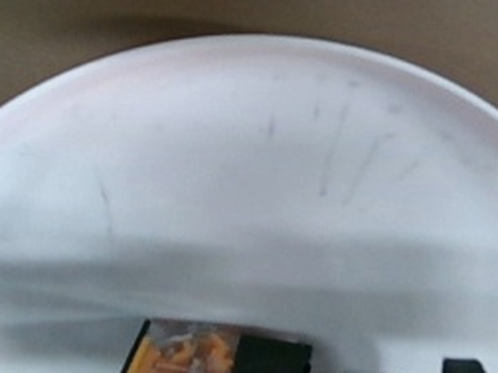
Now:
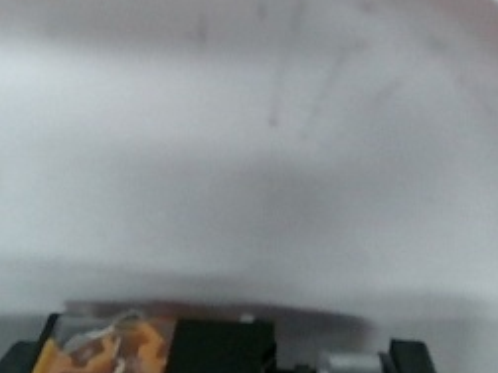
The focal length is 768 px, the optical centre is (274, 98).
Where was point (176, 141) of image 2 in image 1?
[248, 206]
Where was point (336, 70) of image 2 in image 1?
[370, 153]
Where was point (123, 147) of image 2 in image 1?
[208, 210]
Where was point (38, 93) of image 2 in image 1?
[146, 171]
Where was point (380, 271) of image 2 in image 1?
[401, 304]
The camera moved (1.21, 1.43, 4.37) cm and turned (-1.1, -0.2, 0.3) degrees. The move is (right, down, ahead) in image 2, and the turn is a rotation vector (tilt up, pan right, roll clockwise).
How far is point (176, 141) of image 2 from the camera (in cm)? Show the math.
In image 1: (248, 206)
Lens distortion: small
Corrected for the turn = (248, 206) rotated by (1.1, 0.2, -0.3) degrees = (251, 191)
Shift in x = 251 − 176 = 75 px
Pixels from centre = 251 − 274 = -23 px
Depth = (focal length × move right − pixels from centre × move ahead) ÷ shift = (768 × 1.21 − (-23) × 4.37) ÷ 75 = (929.28 − (-100.51)) ÷ 75 = 1029.79 ÷ 75 = 13.7 cm
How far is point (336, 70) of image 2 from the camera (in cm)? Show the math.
In image 1: (370, 153)
Lens distortion: small
Corrected for the turn = (370, 153) rotated by (1.1, 0.2, -0.3) degrees = (373, 138)
Shift in y = 138 − 70 = 68 px
Pixels from centre = 138 − 98 = 40 px
Depth = (focal length × move down − pixels from centre × move ahead) ÷ shift = (768 × 1.43 − 40 × 4.37) ÷ 68 = (1098.24 − 174.8) ÷ 68 = 923.44 ÷ 68 = 13.6 cm
